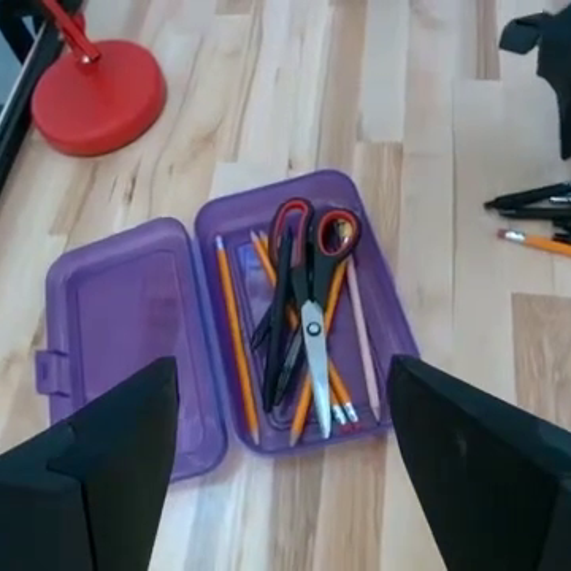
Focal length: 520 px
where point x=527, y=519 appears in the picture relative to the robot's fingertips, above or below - Below.
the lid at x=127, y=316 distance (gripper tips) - 35.5 cm.
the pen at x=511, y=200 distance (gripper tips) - 39.6 cm.
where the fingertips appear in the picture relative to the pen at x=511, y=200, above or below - Below.
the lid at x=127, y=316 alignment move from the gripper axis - 11.0 cm left / 11.8 cm down.
